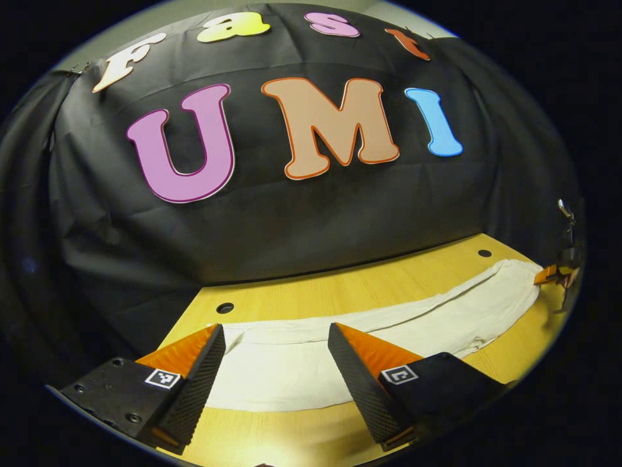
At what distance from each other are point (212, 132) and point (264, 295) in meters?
0.510

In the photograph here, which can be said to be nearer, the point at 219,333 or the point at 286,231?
the point at 219,333

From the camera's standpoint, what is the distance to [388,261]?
0.645 meters

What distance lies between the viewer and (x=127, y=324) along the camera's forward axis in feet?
1.462

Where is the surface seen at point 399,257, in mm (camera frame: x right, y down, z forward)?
(303, 90, 655)

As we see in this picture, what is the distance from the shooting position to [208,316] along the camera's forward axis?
0.475 metres

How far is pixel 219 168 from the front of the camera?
0.425 m

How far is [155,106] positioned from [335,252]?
67.4 centimetres

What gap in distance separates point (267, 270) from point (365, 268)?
1.006ft

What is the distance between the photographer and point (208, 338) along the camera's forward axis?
0.104 m

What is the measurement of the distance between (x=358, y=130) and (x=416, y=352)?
556 mm

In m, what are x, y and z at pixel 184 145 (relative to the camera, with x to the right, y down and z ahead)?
(-0.287, -0.242, 0.382)

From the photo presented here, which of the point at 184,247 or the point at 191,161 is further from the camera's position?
the point at 184,247

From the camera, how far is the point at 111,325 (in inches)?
15.78

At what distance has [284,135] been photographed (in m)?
0.421

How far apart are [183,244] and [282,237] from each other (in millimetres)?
284

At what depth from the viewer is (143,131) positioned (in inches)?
12.95

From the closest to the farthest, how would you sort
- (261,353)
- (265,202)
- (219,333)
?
1. (219,333)
2. (261,353)
3. (265,202)

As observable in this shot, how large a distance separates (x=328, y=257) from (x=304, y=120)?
414 mm

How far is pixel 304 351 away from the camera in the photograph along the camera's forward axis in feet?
1.093

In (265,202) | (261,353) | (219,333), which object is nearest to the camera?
(219,333)

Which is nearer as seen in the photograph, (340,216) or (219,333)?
(219,333)

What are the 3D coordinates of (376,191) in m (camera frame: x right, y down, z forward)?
(0.175, -0.126, 0.521)
